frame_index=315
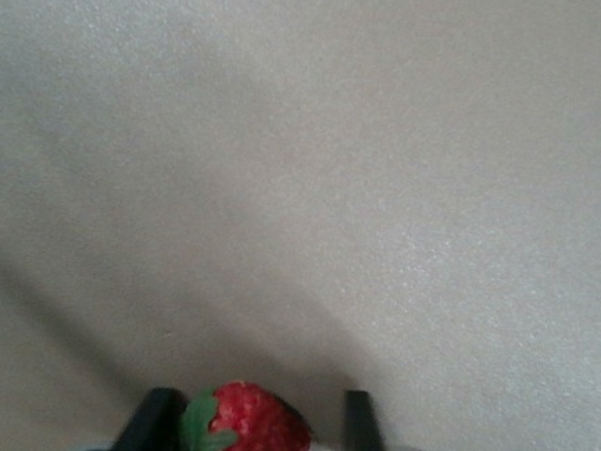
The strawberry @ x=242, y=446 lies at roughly 12.9 cm from the camera.
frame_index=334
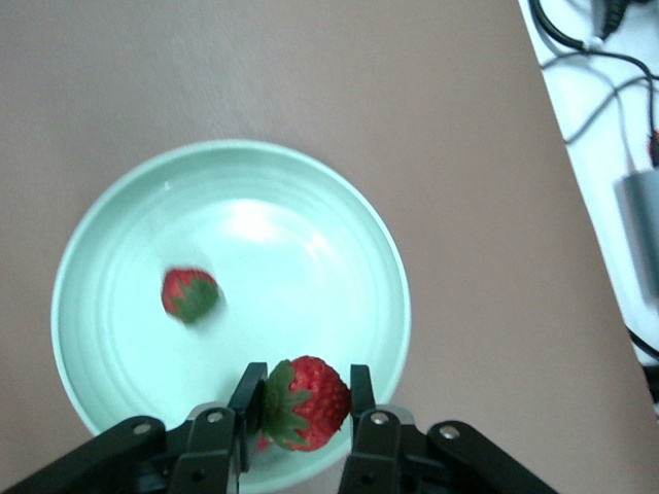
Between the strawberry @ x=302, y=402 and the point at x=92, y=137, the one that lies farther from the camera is the point at x=92, y=137.
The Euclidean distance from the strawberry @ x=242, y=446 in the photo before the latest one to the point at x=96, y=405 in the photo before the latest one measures 4.8 cm.
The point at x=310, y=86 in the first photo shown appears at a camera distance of 14.7 cm.
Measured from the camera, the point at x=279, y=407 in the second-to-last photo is 14.0 cm away.
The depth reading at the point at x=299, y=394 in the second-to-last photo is 15.2 cm.
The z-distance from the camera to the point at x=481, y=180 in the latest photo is 27.6 cm.
